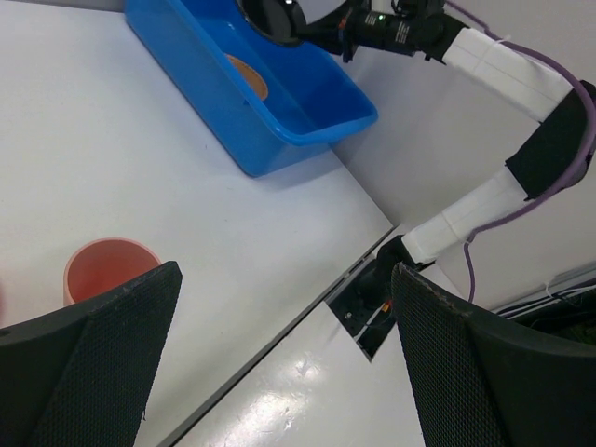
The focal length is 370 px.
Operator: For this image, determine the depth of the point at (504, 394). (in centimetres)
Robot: 6.5 centimeters
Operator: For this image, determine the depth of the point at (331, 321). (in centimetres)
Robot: 61.5 centimeters
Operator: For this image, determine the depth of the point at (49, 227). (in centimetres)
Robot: 44.0 centimeters
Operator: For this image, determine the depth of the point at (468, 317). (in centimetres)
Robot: 8.9 centimeters
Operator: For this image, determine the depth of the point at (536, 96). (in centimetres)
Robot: 45.4 centimeters
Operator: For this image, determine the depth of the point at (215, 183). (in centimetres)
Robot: 63.8 centimeters
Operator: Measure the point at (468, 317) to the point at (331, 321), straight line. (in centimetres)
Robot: 54.4 centimeters
